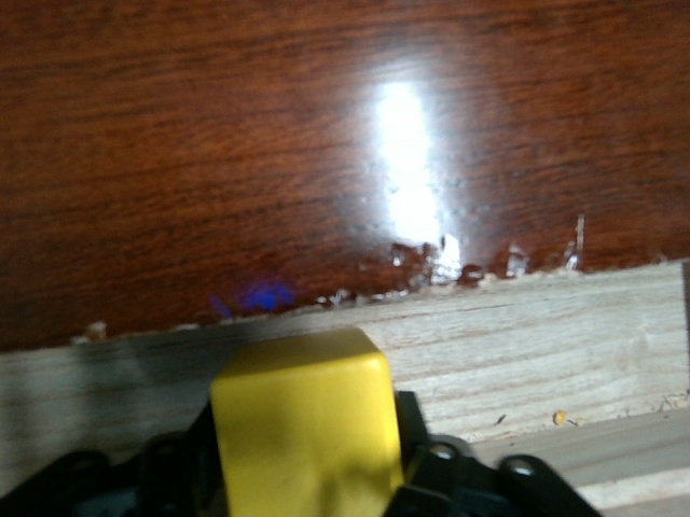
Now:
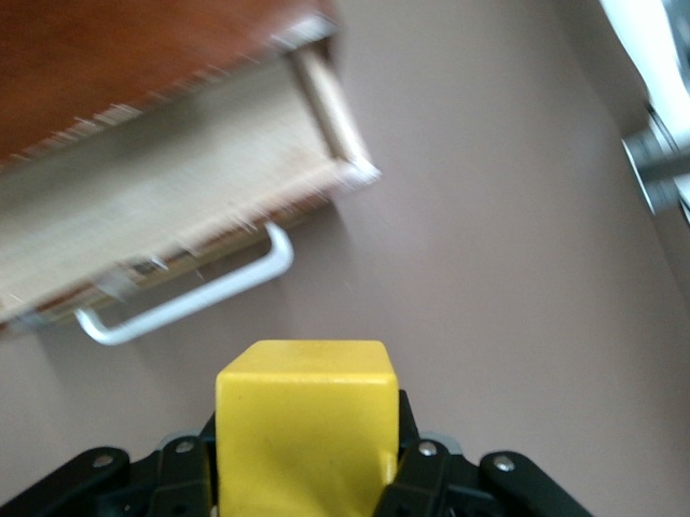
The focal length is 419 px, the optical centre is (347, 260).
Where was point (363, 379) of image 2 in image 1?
moved
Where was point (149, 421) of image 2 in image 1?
out of view
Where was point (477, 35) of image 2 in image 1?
out of view
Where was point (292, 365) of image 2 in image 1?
moved
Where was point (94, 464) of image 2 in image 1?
on the gripper
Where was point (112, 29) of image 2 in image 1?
[611, 46]
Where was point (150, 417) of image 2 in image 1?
out of view
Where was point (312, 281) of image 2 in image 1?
hidden
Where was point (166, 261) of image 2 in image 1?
out of view
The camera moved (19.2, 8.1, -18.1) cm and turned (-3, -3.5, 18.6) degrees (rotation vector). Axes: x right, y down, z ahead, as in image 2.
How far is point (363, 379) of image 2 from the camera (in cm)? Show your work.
Same point in image 1: it moved, so can't triangulate
Depth ≈ 11.4 cm
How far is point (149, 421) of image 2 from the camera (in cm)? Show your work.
Same point in image 1: out of view, so can't triangulate
Depth ≈ 48.3 cm
